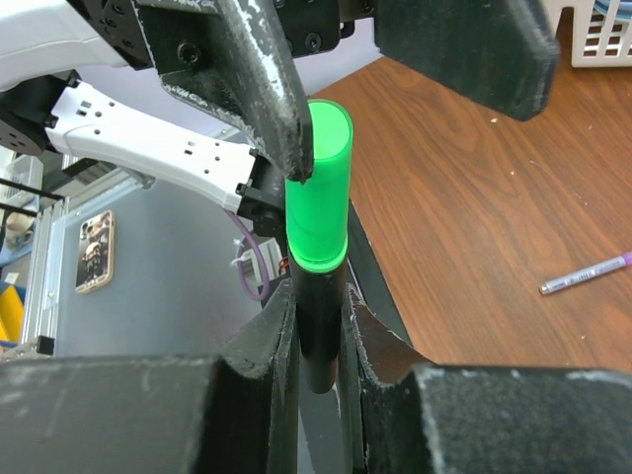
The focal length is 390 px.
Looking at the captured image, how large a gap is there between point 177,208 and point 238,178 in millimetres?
304

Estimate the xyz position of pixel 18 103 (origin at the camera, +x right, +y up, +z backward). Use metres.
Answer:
(-0.278, 0.127, -0.349)

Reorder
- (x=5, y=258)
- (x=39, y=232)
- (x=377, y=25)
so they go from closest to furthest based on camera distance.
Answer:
1. (x=377, y=25)
2. (x=39, y=232)
3. (x=5, y=258)

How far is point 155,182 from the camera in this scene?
2.365 ft

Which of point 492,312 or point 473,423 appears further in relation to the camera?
point 492,312

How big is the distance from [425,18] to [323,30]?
0.047 meters

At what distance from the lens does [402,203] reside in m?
0.512

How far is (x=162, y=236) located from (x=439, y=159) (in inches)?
18.02

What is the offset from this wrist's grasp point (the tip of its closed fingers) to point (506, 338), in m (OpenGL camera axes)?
(0.190, -0.080, -0.250)

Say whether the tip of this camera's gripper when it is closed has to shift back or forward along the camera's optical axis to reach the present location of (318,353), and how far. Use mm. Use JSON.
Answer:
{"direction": "back", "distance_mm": 24}

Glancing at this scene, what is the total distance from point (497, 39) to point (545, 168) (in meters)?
0.451

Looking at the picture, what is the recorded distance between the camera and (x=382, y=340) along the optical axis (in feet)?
0.293

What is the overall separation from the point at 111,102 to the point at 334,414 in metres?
0.401

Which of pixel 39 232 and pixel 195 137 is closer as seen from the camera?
pixel 195 137

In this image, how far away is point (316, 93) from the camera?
2.204ft

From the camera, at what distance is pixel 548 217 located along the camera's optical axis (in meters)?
0.433

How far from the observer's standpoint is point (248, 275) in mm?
550

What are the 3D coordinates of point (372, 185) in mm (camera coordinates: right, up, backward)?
(68, 81, -542)

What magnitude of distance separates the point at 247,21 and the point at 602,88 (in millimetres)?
568

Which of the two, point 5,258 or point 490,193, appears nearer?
point 490,193

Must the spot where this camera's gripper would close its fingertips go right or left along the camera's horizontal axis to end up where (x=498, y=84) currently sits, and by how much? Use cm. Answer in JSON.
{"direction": "right", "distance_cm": 3.7}

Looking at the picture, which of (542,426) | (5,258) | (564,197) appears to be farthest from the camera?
(5,258)

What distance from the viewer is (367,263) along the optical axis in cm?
49.4

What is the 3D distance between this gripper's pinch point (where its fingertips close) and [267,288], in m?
0.381

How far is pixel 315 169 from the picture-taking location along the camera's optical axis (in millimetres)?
79

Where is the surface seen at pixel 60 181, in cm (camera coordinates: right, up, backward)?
(-165.7, 39.0, -241.9)

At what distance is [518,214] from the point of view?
0.448 m
